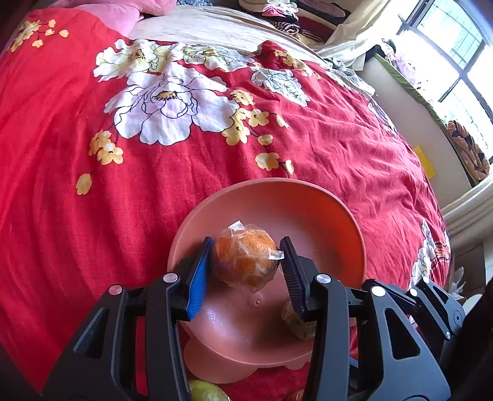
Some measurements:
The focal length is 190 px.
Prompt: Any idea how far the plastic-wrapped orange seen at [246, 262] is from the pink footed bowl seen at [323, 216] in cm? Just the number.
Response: 9

